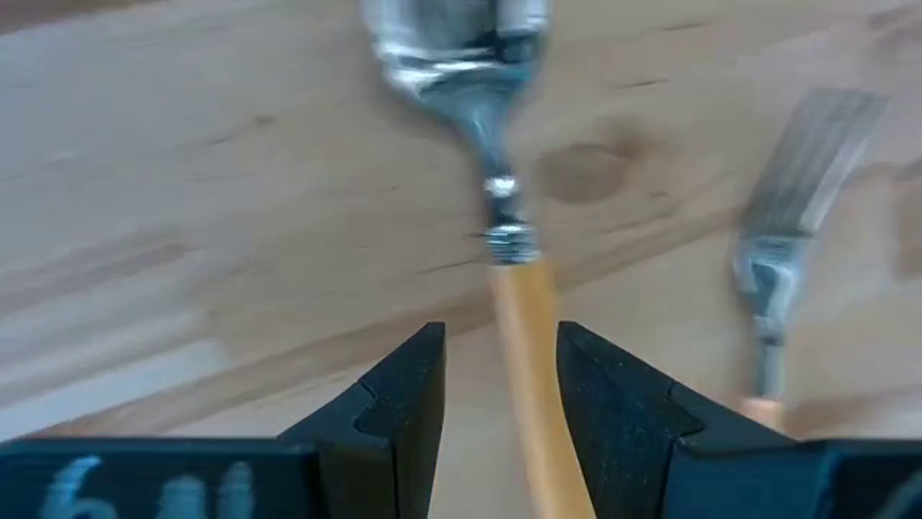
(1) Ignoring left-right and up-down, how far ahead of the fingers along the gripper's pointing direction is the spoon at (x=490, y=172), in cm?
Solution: 3.2 centimetres.
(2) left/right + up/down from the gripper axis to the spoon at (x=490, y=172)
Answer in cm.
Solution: Left by 0.3 centimetres, up by 3.5 centimetres.
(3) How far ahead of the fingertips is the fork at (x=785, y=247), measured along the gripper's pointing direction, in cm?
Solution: 4.7 centimetres.
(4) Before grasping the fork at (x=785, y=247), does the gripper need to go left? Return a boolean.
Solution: False
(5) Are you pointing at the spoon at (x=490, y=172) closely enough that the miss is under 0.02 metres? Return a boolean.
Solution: False
